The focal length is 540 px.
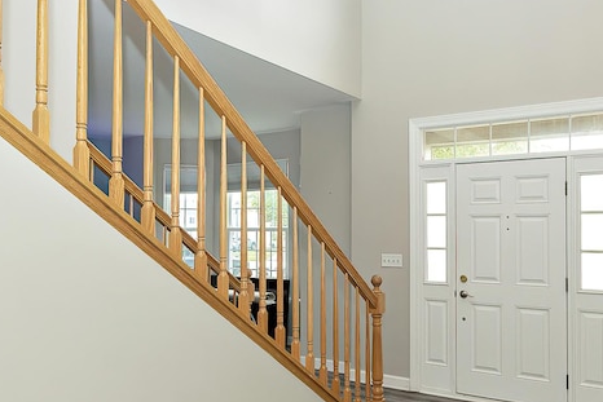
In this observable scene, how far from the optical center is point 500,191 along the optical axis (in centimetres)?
417

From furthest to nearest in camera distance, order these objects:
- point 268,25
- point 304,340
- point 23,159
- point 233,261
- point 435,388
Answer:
point 233,261 → point 304,340 → point 435,388 → point 268,25 → point 23,159

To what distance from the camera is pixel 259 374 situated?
209cm

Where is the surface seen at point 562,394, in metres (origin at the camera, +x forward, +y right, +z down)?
(3.82, 1.93, 1.43)

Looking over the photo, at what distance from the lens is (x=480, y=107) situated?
4244 millimetres

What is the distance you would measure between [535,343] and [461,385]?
0.71 meters

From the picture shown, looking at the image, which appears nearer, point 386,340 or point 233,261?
point 386,340

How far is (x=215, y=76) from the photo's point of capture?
417 centimetres

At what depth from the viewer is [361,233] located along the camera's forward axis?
485cm

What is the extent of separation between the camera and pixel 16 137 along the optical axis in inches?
53.1

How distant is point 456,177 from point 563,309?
1314 millimetres

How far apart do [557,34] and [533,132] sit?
2.43ft

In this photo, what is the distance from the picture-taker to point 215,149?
733cm

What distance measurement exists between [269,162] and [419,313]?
9.17 ft

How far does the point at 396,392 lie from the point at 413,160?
1.98m

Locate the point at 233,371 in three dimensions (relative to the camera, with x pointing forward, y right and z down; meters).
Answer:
(1.97, -0.25, 0.63)

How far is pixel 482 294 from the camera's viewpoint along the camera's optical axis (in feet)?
13.9

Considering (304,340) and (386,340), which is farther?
(304,340)

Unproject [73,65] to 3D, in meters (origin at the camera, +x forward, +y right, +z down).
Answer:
(2.13, -0.88, -0.52)

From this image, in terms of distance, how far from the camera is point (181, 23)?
3.05 m

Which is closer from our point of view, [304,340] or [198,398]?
[198,398]

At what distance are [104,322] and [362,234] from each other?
349cm

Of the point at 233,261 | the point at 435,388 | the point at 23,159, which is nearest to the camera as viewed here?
the point at 23,159
